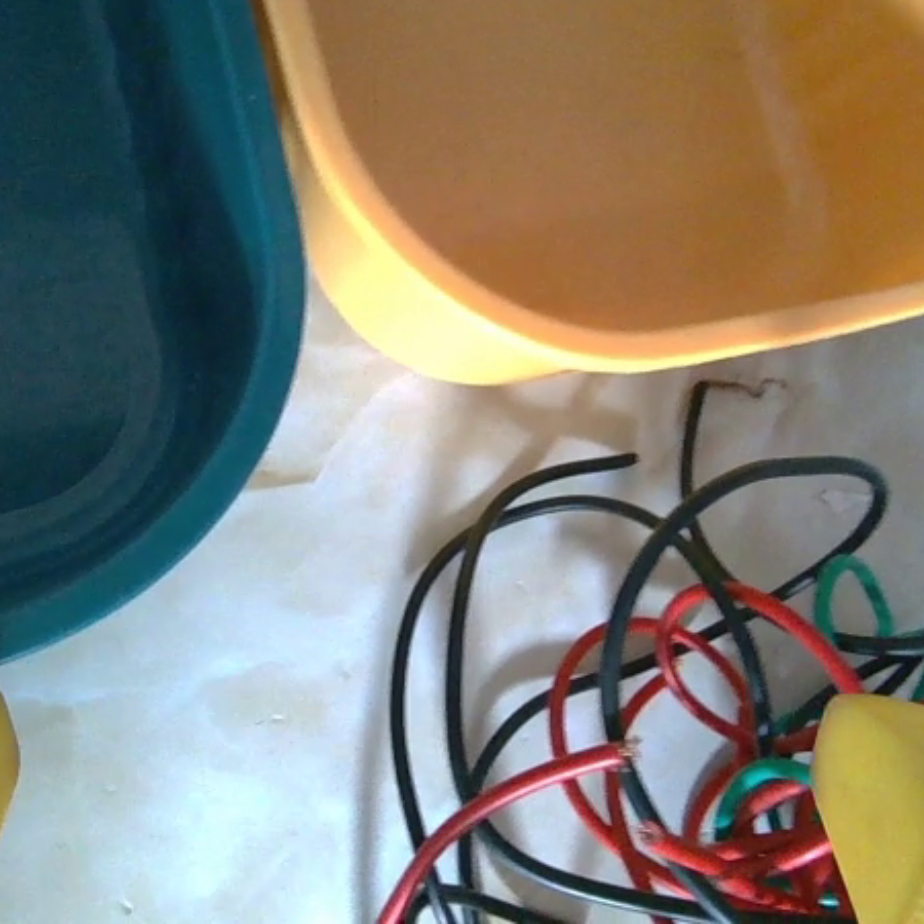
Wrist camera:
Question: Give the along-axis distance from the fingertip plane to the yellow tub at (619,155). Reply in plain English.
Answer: For the fingertips to be even with the yellow tub at (619,155), the arm must advance 14.3 cm.

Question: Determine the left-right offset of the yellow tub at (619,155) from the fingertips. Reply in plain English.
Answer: Compared with the fingertips, the yellow tub at (619,155) sits off to the side by 5.1 cm right.

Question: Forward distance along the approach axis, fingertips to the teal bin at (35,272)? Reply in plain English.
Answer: The axial distance from the jaws to the teal bin at (35,272) is 8.6 cm.

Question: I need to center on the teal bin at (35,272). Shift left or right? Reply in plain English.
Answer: To grasp the teal bin at (35,272), the jaws have to slide left.

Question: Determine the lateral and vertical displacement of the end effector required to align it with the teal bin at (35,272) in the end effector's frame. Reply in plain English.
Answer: The in-plane displacement from the gripper axis to the teal bin at (35,272) amounts to 7.4 cm left and 3.2 cm up.

